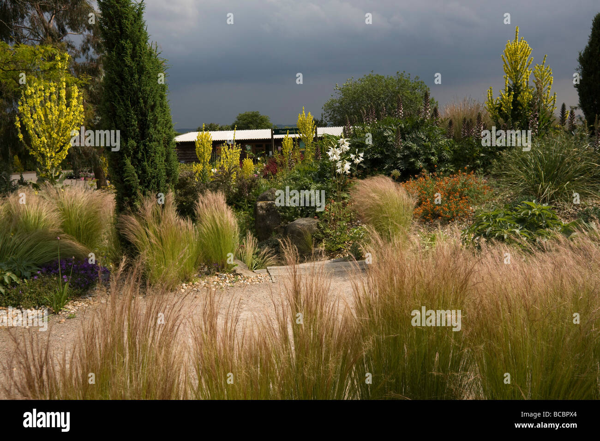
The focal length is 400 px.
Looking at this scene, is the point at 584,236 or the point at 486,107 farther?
the point at 486,107

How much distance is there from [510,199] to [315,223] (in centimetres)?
385

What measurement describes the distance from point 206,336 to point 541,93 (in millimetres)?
12338

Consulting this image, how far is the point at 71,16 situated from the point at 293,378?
87.3 ft

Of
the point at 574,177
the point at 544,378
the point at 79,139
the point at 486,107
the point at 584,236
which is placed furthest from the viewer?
the point at 79,139

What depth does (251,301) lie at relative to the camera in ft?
15.6

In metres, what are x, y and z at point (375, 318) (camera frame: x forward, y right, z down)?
(2.15, 0.40, 0.53)

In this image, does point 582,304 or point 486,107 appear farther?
point 486,107

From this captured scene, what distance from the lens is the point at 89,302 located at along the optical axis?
4.70 meters

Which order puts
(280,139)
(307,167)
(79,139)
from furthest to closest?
(280,139)
(79,139)
(307,167)

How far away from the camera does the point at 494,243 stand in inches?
192

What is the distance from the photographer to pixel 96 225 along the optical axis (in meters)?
6.44

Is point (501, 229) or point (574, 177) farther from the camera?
point (574, 177)

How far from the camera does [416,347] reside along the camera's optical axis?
2076mm

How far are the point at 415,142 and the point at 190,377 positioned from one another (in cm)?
884

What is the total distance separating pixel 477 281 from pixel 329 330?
98 cm

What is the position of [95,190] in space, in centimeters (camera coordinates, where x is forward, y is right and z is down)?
(746, -381, -56)

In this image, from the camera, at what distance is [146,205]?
5363 mm

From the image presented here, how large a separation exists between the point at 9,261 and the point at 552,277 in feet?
18.5

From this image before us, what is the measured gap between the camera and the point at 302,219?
7.71 m

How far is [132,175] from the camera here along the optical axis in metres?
5.61

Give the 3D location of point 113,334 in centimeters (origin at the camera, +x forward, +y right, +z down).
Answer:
(175, -82, 50)
